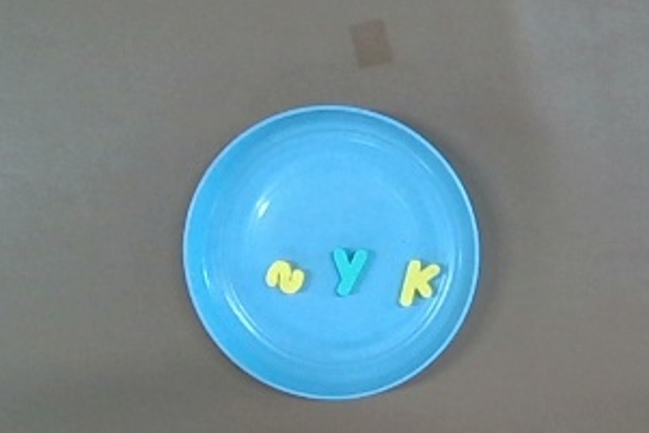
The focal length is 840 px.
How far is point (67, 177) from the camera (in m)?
0.579
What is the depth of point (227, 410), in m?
0.596
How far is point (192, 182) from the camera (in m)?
0.580
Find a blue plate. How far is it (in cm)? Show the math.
Pixel: (320, 182)
Edge pixels: (184, 252), (477, 252)
Span in the image = 477 − 184 = 293 px
True span ≈ 19.8 cm
Depth = focal length × true span ÷ span in the image = 840 × 19.8 ÷ 293 = 56.8 cm
